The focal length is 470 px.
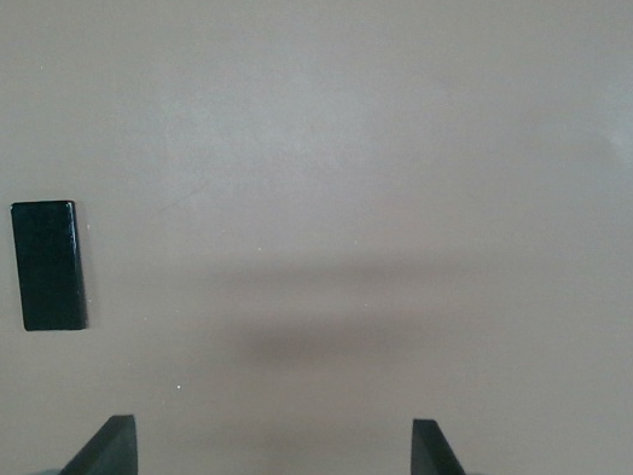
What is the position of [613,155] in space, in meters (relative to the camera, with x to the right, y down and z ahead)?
(0.366, -0.101, 0.582)

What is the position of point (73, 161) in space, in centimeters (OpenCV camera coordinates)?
(-28.8, -9.0, 55.0)

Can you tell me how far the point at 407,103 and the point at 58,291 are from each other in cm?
47.9

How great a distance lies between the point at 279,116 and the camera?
0.557 m

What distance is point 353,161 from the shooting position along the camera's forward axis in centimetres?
56.7

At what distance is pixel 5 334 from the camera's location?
56.6cm

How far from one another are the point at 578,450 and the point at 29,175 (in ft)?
2.579

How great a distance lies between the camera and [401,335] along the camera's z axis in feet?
1.940

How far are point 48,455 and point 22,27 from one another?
0.523 metres

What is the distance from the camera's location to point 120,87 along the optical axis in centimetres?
54.5

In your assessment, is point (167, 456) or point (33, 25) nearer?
point (33, 25)

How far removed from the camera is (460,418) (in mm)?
607

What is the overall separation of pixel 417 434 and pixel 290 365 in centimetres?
46.8

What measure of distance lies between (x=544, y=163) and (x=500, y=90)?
0.105m

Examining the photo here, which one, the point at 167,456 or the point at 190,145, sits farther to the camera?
the point at 167,456

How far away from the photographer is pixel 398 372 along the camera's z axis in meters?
0.596

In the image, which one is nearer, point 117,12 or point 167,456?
point 117,12

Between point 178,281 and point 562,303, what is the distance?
48.8 centimetres

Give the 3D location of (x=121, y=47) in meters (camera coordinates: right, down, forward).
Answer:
(-0.224, -0.218, 0.541)

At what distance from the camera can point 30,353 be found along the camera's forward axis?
1.869ft

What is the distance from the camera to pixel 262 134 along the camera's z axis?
1.832 ft
